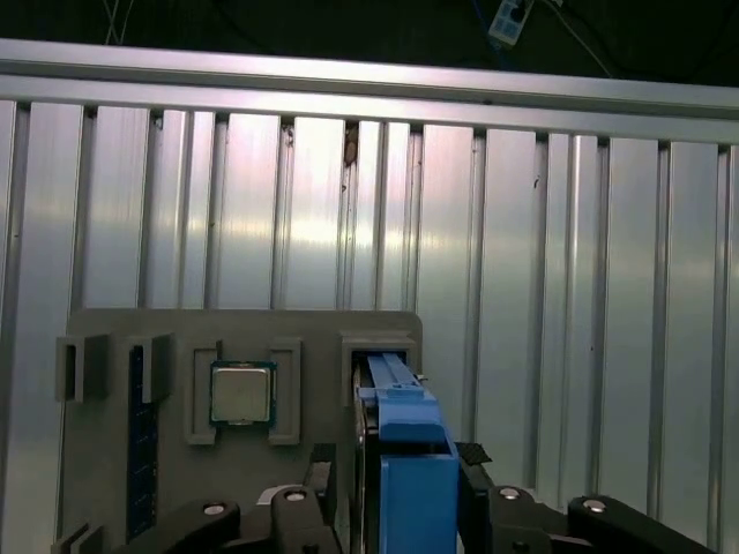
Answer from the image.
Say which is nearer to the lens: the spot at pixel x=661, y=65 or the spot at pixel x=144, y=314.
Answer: spot at pixel x=144, y=314
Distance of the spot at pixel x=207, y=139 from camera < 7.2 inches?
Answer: no
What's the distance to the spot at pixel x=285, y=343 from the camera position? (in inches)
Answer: 10.3
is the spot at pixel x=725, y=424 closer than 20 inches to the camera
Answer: yes
